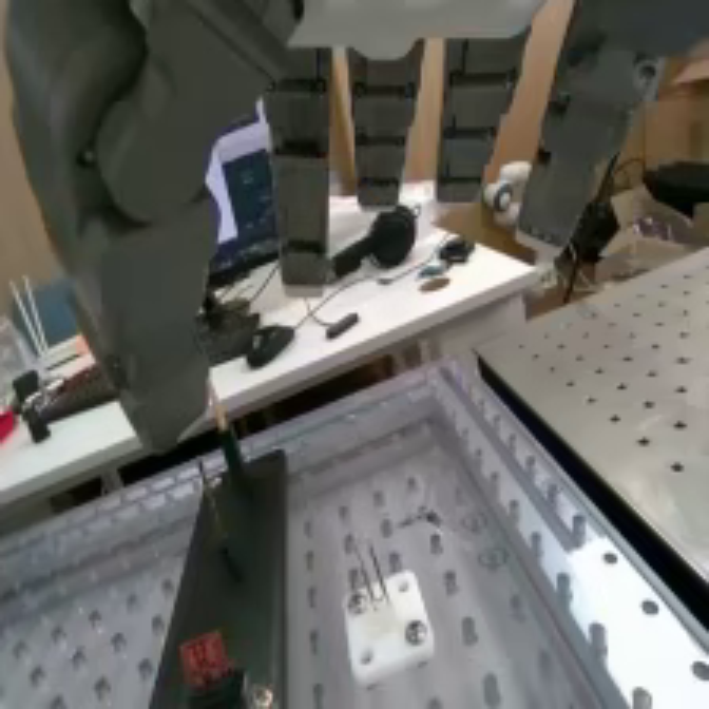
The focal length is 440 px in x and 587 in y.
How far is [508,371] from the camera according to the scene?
378 mm

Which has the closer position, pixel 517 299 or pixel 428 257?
pixel 517 299

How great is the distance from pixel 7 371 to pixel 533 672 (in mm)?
1240

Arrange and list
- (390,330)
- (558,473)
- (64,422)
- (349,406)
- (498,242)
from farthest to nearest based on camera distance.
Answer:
(498,242) → (64,422) → (390,330) → (349,406) → (558,473)

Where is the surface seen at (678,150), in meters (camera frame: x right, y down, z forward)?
(1.993, -0.953, 2.680)

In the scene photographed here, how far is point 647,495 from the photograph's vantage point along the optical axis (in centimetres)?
23.6

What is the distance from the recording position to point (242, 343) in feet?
2.74

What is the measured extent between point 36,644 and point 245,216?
0.79m

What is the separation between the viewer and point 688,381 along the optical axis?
30.0cm

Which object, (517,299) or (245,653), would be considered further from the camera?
(517,299)

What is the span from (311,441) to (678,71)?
322.3cm

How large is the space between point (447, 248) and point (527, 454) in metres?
0.69

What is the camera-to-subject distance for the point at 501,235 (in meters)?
2.79

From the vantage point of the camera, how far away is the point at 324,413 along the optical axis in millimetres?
415

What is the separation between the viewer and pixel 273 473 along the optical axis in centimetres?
34.2

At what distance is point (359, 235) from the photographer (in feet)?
3.58

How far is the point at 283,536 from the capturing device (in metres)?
0.29

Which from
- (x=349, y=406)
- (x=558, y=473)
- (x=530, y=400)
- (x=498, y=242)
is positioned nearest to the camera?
(x=558, y=473)

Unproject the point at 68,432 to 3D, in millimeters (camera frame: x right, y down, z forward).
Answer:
(-527, 108, 779)

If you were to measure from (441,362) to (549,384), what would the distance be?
0.347 ft

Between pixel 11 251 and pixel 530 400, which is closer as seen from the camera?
pixel 530 400

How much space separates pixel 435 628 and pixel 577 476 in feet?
0.43

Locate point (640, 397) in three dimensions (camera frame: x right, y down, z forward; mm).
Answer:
(197, 23, 301)
